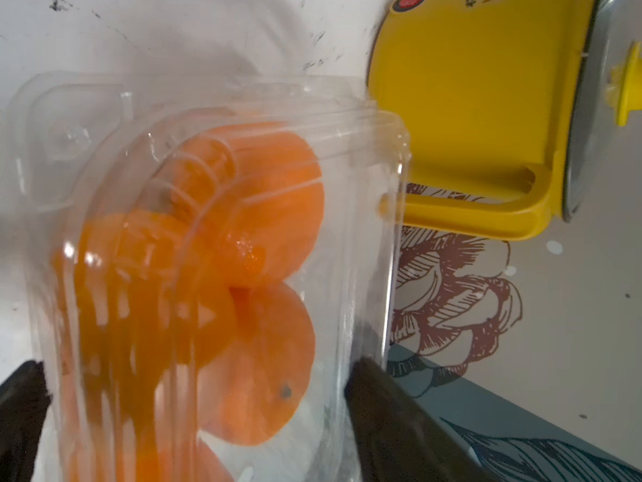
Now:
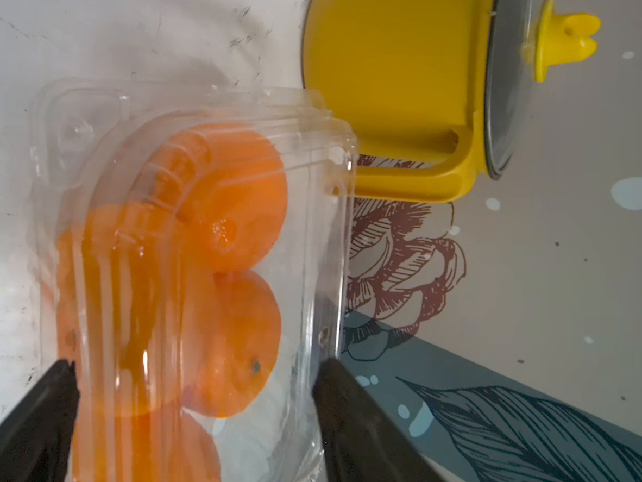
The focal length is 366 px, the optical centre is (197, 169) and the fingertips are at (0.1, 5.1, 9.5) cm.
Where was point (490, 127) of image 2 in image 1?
[570, 169]
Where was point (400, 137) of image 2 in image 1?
[469, 172]
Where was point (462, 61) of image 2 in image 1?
[545, 100]
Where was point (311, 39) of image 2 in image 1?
[378, 67]
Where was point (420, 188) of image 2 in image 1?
[488, 223]
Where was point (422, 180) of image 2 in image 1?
[491, 216]
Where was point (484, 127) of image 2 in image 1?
[564, 167]
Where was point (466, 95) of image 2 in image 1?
[547, 134]
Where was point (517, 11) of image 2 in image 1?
[600, 53]
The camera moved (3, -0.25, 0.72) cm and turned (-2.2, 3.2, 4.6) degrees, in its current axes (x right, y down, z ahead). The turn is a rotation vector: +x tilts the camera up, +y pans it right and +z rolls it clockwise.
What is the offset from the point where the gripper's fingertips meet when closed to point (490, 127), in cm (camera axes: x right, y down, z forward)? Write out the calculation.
Same point in image 1: (570, 169)
Lens distortion: small
Corrected for the turn = (570, 169) rotated by (2.2, -3.2, -4.6) degrees = (530, 128)
Parallax in x = 530 - 490 = 40 px
Pixels from centre = 530 - 197 = 333 px
Depth = (focal length * move right - pixels from centre * move ahead) / parallax = (366 * 3 - 333 * 0.72) / 40 = (1098 - 239.76) / 40 = 858.24 / 40 = 21.5 cm
Right of the camera ≈ 17.3 cm
Down from the camera ≈ -2.3 cm
Offset = (right, down, depth) - fingertips = (17.3, -2.3, 21.5) - (0.1, 5.1, 9.5) = (17.2, -7.4, 12.0) cm
Between the fingers? no
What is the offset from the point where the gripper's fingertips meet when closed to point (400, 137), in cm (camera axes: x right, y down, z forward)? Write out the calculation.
Same point in image 1: (469, 172)
Lens distortion: small
Corrected for the turn = (469, 172) rotated by (2.2, -3.2, -4.6) degrees = (438, 138)
Parallax in x = 438 - 400 = 38 px
Pixels from centre = 438 - 197 = 241 px
Depth = (focal length * move right - pixels from centre * move ahead) / parallax = (366 * 3 - 241 * 0.72) / 38 = (1098 - 173.52) / 38 = 924.48 / 38 = 24.3 cm
Right of the camera = (x - centre x) * depth / focal length = (400 - 197) * 24.3 / 366 = 13.5 cm
Down from the camera = (y - centre y) * depth / focal length = (137 - 169) * 24.3 / 366 = -2.1 cm
Offset = (right, down, depth) - fingertips = (13.5, -2.1, 24.3) - (0.1, 5.1, 9.5) = (13.4, -7.2, 14.8) cm
Between the fingers? no
